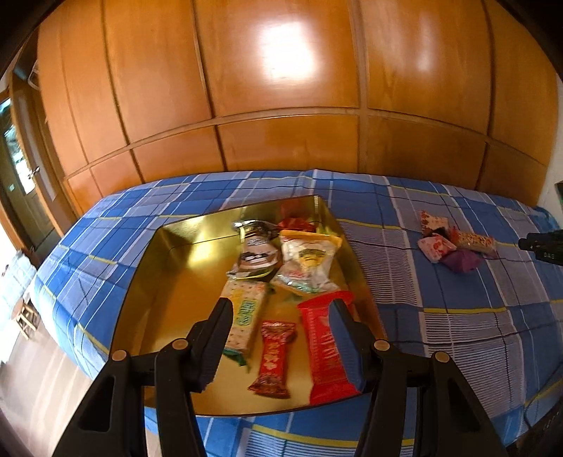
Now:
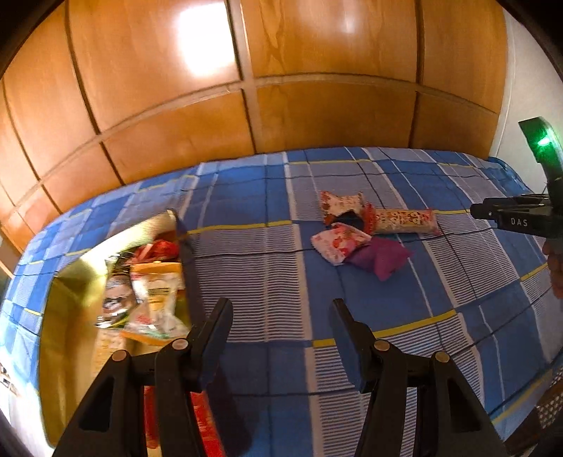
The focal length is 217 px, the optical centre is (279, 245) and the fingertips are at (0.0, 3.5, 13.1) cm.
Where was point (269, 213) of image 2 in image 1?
[384, 219]
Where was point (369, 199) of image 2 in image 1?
[452, 223]
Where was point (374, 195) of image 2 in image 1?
[454, 222]
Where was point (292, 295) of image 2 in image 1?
[407, 277]
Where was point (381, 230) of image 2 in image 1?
[461, 245]
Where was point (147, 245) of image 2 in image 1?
[291, 219]
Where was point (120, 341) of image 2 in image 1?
[258, 292]
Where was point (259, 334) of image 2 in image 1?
[387, 299]
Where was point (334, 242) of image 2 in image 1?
[434, 245]
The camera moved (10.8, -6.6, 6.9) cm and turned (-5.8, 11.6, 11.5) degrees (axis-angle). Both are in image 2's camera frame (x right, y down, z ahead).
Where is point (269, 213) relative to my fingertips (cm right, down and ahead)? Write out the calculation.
Match in image 1: (384, 219)
Lens distortion: too large to triangulate
Estimated depth ≈ 30.0 cm
Right of the camera = (x - centre x) * depth / focal length = (269 - 279) * 30.0 / 217 = -1.4 cm
Down from the camera = (y - centre y) * depth / focal length = (213 - 245) * 30.0 / 217 = -4.4 cm
From the fingertips = (right, down, depth) - fingertips = (-1.4, -4.4, 30.0) - (0.0, 3.5, 13.1) = (-1.4, -7.9, 16.9) cm
Between the fingers? no
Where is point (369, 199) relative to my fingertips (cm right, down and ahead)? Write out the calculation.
Match in image 1: (452, 223)
Lens distortion: too large to triangulate
Estimated depth ≈ 30.6 cm
Right of the camera ≈ 13.8 cm
Down from the camera ≈ -7.1 cm
From the fingertips = (right, down, depth) - fingertips = (13.8, -7.1, 30.6) - (0.0, 3.5, 13.1) = (13.8, -10.6, 17.5) cm
Between the fingers? no
